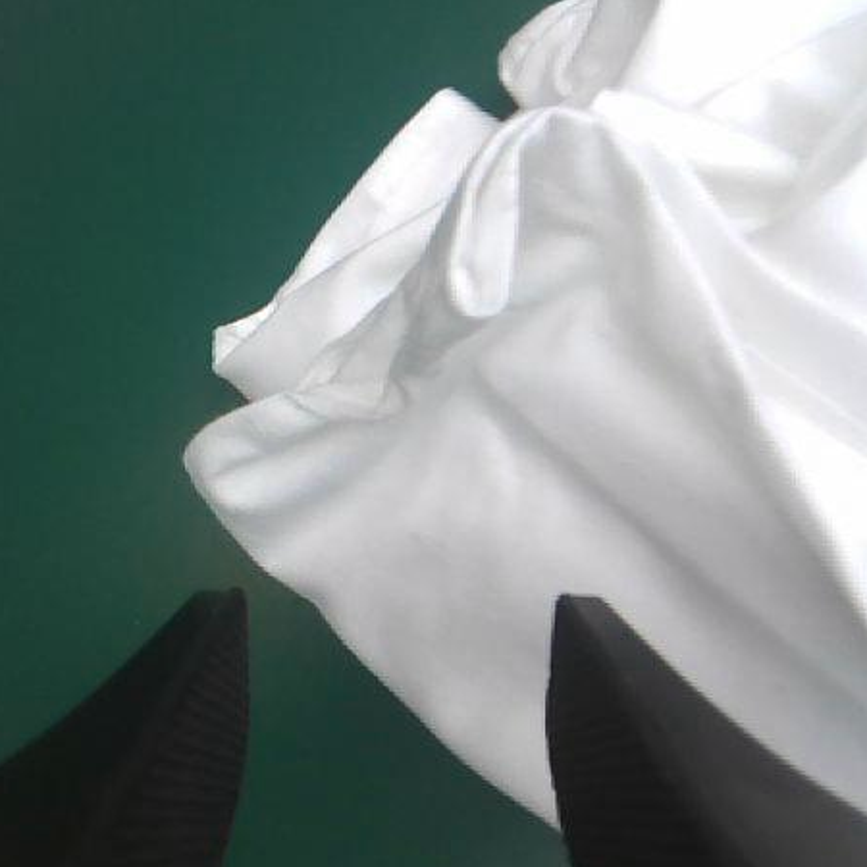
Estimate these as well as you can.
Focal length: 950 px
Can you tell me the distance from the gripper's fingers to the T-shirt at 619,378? approx 12.0 cm
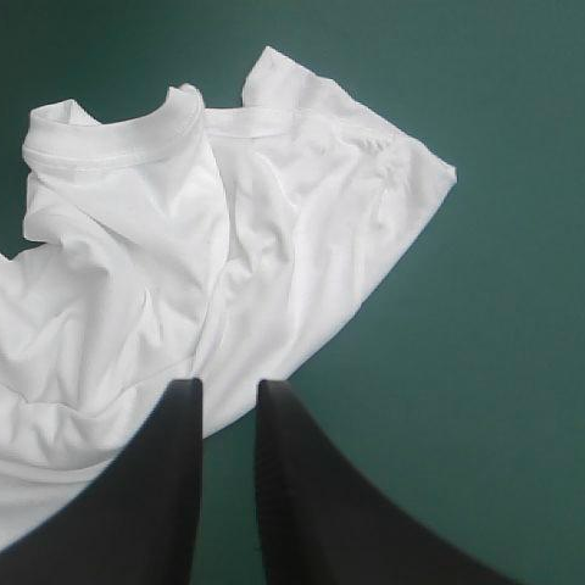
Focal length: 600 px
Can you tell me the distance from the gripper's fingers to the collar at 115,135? approx 27.7 cm
